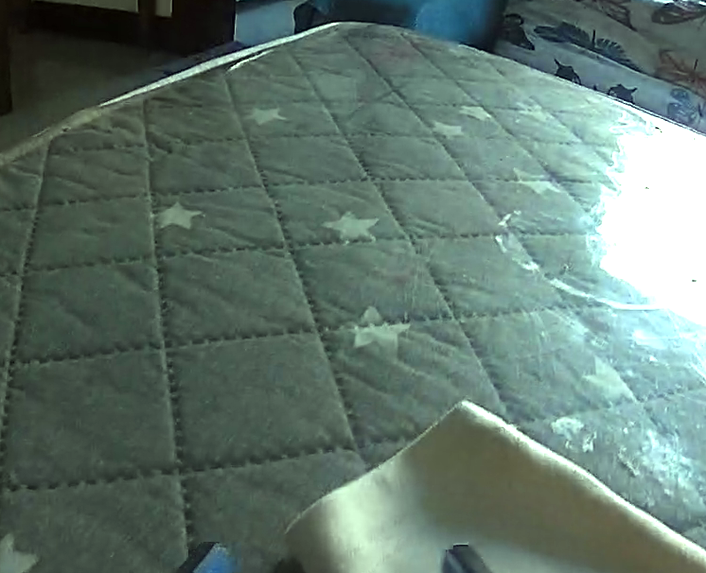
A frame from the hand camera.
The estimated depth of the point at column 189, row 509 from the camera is 181 mm.
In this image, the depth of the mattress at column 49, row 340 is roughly 228 mm.
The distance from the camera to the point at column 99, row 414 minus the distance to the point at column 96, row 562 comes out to 41 mm.
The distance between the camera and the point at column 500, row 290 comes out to 285 mm.
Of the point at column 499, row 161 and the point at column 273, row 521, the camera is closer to the point at column 273, row 521.
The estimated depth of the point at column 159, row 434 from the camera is 201 mm.
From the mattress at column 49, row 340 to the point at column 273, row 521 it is 106 mm.
